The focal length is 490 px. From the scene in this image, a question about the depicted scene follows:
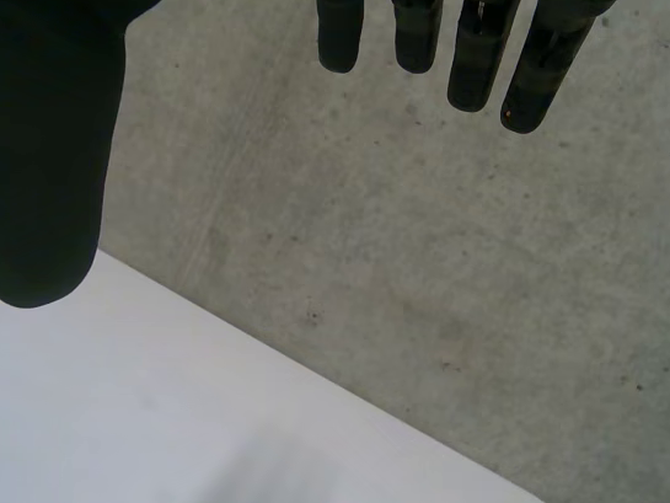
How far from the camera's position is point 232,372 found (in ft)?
2.061

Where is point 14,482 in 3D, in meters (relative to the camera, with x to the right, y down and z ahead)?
(-0.238, 0.172, 0.353)

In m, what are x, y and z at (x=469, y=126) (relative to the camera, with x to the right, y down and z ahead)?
(0.177, -0.166, 0.643)

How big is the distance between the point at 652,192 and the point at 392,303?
363 mm

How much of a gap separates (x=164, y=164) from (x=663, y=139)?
0.685 m

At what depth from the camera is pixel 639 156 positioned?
0.619 metres

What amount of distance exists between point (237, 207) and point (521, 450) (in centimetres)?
54.2

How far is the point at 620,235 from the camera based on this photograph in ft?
2.090

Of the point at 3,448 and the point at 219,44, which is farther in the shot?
the point at 219,44

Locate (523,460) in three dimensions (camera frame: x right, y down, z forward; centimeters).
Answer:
(26.9, 29.9, 70.5)

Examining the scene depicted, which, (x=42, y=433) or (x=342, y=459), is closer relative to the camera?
(x=42, y=433)

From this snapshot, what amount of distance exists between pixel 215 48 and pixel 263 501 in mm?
585

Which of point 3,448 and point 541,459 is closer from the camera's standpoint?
point 3,448

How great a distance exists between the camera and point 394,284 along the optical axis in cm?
69.6

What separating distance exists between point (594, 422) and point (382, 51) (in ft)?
1.919

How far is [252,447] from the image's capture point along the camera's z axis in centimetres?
51.1

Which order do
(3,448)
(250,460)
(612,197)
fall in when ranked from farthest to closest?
1. (612,197)
2. (250,460)
3. (3,448)

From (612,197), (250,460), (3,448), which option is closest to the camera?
(3,448)

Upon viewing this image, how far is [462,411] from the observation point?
27.91 inches

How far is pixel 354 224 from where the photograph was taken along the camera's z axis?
69.2cm

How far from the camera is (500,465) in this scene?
2.334ft

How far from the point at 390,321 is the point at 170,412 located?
0.331m

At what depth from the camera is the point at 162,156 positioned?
73.0cm
